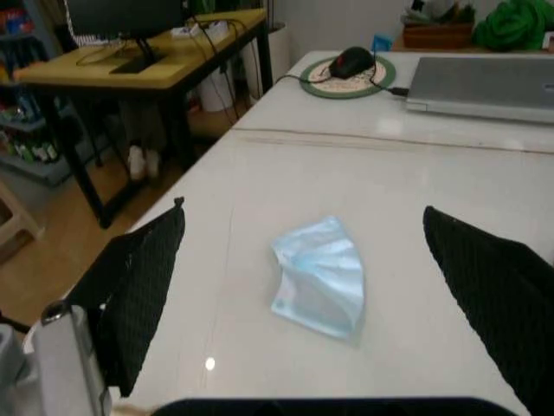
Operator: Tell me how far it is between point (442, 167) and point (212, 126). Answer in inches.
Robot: Roughly 89.4 in in a straight line.
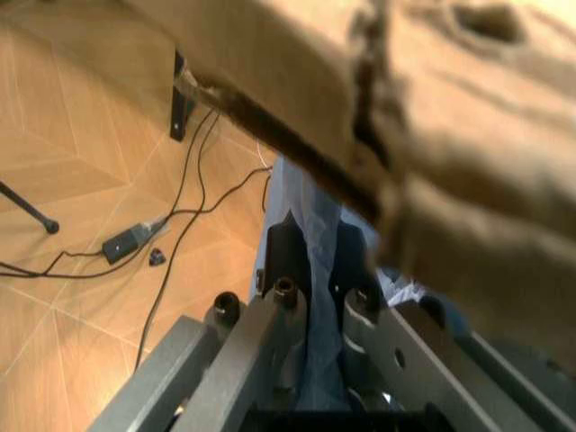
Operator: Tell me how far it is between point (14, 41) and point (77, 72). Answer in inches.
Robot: Roughly 9.4 in in a straight line.
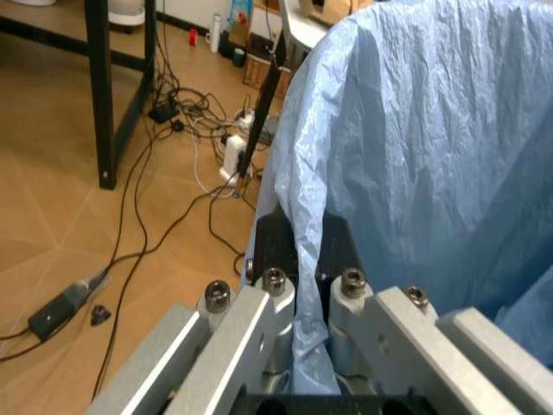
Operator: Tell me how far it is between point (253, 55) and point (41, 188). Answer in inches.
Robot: Roughly 57.6 in in a straight line.
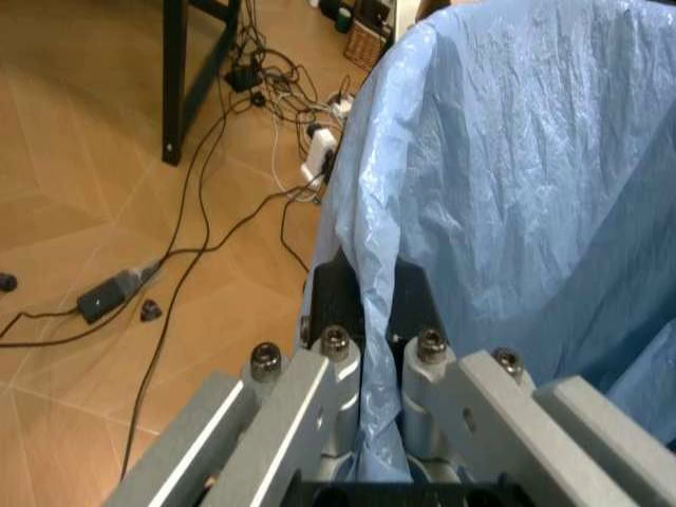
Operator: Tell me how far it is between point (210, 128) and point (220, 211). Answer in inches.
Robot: Roughly 13.2 in in a straight line.
